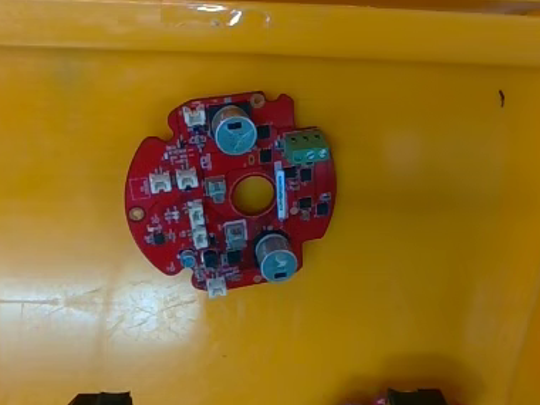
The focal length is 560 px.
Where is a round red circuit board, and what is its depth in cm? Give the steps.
Pixel: (181, 202)
Edge pixels: (127, 218), (333, 165)
Span in pixels = sqrt((333 - 127)^2 + (218 - 165)^2) = 213 px
Actual span ≈ 9.1 cm
Distance from the camera = focal length * actual span / span in pixels = 560 * 9.1 / 213 = 23.9 cm
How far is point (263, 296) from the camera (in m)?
0.27
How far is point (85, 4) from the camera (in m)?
0.16
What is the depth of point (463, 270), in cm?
27.2
